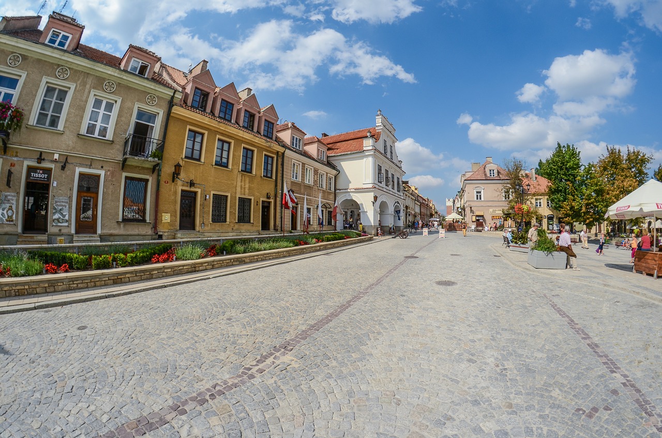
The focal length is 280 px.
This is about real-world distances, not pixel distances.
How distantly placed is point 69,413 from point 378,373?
3446 millimetres

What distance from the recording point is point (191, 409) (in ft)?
9.85

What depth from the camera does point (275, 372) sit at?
147 inches

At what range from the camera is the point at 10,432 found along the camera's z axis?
262cm

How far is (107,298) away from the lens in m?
7.12

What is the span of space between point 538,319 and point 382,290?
11.8ft

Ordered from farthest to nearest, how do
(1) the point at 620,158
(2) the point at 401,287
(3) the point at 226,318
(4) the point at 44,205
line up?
(1) the point at 620,158 → (4) the point at 44,205 → (2) the point at 401,287 → (3) the point at 226,318

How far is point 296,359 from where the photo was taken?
407cm

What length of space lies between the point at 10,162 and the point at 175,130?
6778 millimetres

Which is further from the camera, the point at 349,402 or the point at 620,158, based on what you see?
the point at 620,158

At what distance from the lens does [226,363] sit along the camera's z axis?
12.9 feet

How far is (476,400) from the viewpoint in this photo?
316 cm

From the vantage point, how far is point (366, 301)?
6.88m

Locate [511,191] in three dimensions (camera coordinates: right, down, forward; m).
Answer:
(26.67, -4.12, 41.16)

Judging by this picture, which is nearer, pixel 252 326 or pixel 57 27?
pixel 252 326

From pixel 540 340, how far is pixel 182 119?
60.5 ft

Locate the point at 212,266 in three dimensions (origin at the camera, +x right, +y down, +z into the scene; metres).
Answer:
(-4.59, 1.84, 10.79)

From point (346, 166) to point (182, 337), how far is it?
31.2 m

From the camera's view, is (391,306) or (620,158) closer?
(391,306)

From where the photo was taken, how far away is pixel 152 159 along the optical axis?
14180mm

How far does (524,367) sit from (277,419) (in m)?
3.36

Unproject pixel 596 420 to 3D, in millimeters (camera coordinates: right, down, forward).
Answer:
(2684, 2042, 2824)

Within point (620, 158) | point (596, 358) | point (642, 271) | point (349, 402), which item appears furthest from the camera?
point (620, 158)
